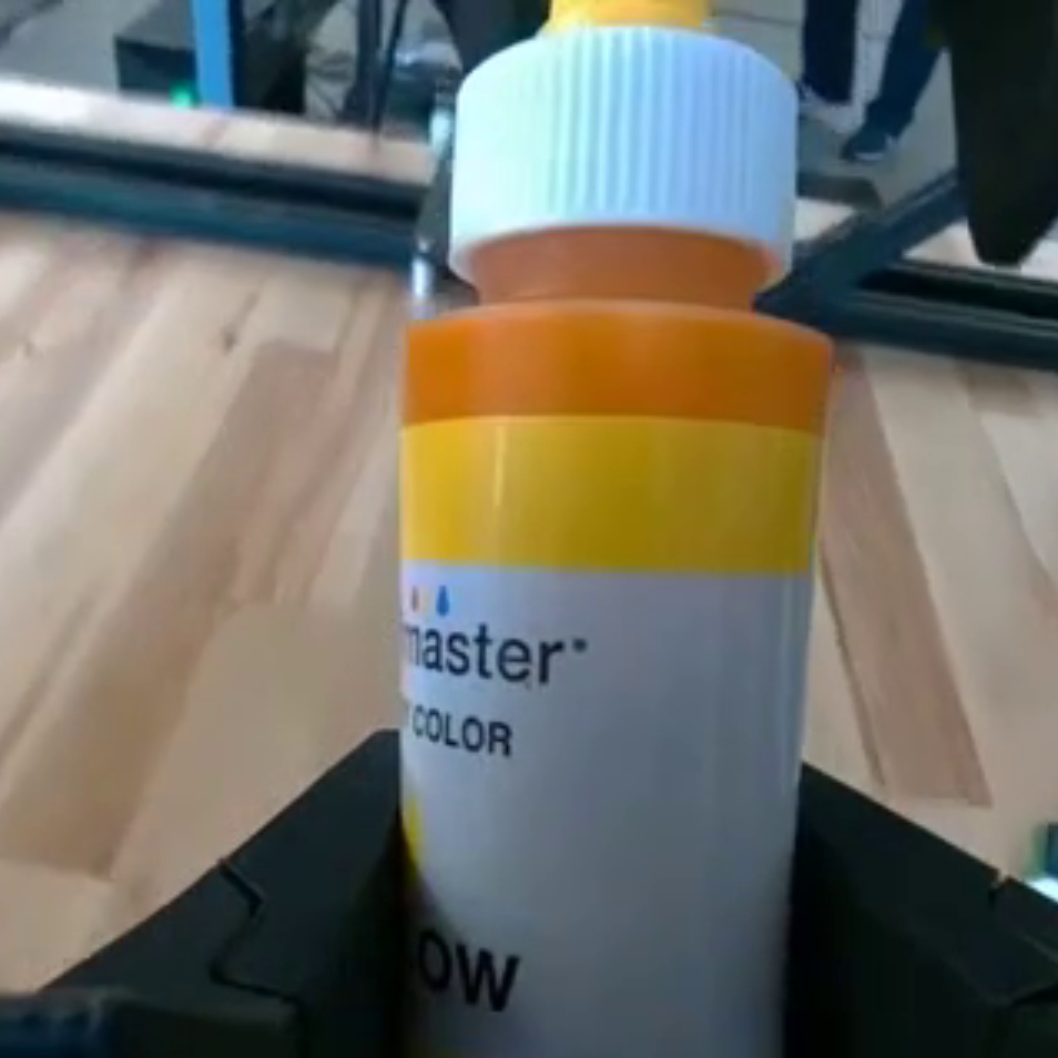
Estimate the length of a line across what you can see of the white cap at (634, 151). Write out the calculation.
True span ≈ 2.6 cm
Edges: (454, 150), (797, 153)
Apparent span = √((797 − 454)² + (153 − 150)²) = 343 px
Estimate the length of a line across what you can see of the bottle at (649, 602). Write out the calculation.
True span ≈ 3.1 cm
Edges: (402, 593), (805, 608)
Apparent span = √((805 − 402)² + (608 − 593)²) = 403 px
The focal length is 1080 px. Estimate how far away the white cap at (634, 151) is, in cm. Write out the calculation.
Distance = focal length × true span / apparent span = 1080 × 2.6 / 343 = 8.2 cm
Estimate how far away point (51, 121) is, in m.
0.64
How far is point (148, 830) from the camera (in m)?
0.32
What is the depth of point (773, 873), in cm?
8.3
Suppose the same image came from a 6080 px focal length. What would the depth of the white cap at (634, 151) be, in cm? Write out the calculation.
Distance = focal length × true span / apparent span = 6080 × 2.6 / 343 = 46.1 cm
